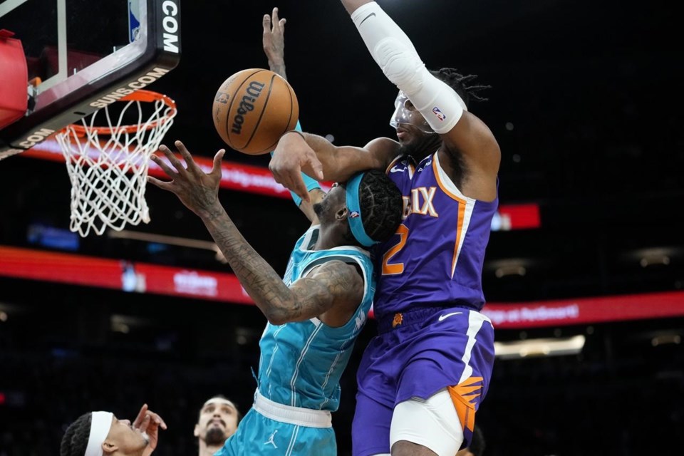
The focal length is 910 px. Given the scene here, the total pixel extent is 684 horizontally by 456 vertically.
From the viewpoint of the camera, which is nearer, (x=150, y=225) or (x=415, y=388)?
(x=415, y=388)

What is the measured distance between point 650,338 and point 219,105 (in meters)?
20.0

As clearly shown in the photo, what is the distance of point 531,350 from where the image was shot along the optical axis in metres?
22.0

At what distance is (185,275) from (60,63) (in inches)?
464

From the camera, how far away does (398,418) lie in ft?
10.8

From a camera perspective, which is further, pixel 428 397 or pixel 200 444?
pixel 200 444

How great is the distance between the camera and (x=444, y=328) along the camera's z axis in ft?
11.2

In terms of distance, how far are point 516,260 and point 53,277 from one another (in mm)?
11322

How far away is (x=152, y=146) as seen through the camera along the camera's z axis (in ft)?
19.7

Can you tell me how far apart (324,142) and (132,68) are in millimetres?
1329

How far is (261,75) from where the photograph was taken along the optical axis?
3531 mm

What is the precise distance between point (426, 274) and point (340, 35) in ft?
49.7

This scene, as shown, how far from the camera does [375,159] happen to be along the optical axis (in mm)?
3857

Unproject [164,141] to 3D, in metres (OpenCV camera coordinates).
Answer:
(-3.38, -1.65, 17.42)

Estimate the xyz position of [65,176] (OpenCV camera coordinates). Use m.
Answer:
(-5.13, -0.96, 16.91)

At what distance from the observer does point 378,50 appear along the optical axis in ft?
11.4

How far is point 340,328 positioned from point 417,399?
1.69 ft

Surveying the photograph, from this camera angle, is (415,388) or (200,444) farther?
(200,444)

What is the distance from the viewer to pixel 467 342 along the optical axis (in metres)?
3.40

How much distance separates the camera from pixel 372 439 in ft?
11.3

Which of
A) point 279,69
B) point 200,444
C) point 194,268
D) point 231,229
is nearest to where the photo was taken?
point 231,229

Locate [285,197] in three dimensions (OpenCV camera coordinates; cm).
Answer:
(-107, -58, 1719)

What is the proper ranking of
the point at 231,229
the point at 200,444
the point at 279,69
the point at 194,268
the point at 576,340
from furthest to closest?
1. the point at 576,340
2. the point at 194,268
3. the point at 200,444
4. the point at 279,69
5. the point at 231,229
